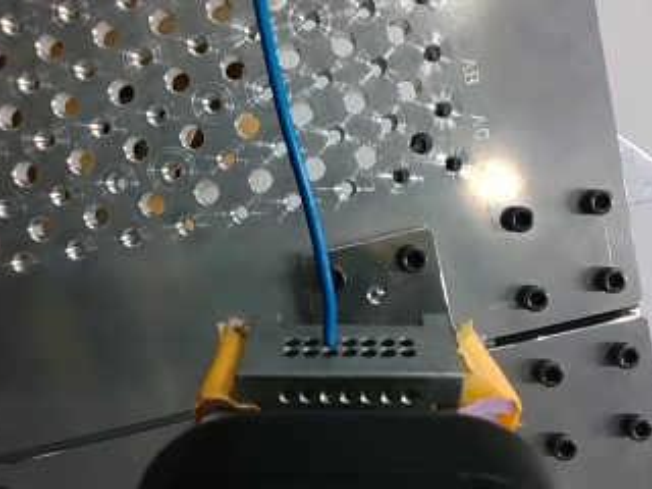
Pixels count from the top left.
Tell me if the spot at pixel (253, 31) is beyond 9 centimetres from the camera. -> Yes
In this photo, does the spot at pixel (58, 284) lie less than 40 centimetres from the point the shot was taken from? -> Yes
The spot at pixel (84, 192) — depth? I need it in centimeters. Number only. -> 22.1
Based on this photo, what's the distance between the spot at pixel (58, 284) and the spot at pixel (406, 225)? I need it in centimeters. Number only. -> 12.8
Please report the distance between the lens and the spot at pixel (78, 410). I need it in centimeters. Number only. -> 22.8
